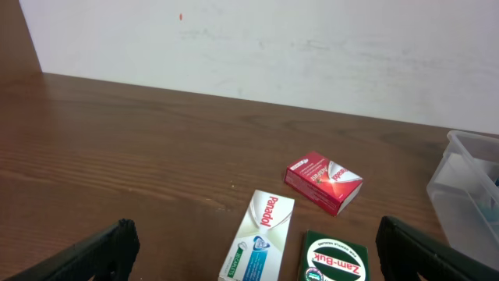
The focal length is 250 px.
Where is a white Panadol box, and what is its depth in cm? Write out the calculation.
Pixel: (252, 264)
Endpoints: (236, 235), (284, 245)
Span in pixels = sqrt((284 - 236)^2 + (245 - 235)^2) = 49 px
True span ≈ 4.9 cm
Distance = focal length * true span / span in pixels = 250 * 4.9 / 49 = 25.0 cm
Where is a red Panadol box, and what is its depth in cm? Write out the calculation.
Pixel: (316, 176)
Endpoints: (296, 161), (351, 199)
Span in pixels = sqrt((351 - 296)^2 + (199 - 161)^2) = 67 px
True span ≈ 8.8 cm
Distance = focal length * true span / span in pixels = 250 * 8.8 / 67 = 32.8 cm
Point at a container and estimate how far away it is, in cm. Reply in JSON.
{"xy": [463, 190], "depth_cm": 29.9}
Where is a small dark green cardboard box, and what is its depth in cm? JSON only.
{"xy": [333, 257], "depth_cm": 24.9}
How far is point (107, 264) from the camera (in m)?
0.083
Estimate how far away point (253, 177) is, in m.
0.377
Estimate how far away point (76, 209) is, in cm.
29.3
